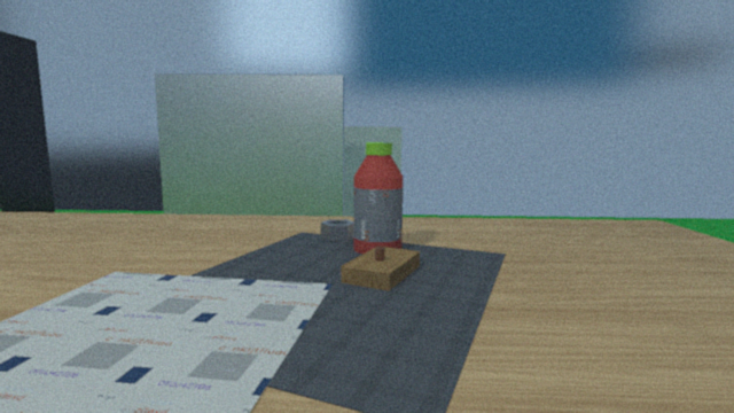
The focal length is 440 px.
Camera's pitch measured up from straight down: 81 deg
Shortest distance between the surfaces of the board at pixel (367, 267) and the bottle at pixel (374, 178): 1.8 cm
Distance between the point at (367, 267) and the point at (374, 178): 11.8 cm
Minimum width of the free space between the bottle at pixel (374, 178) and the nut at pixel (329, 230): 2.2 cm
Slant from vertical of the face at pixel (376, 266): 87 deg
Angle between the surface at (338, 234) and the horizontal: 90 deg
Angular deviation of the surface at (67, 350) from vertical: 90 deg
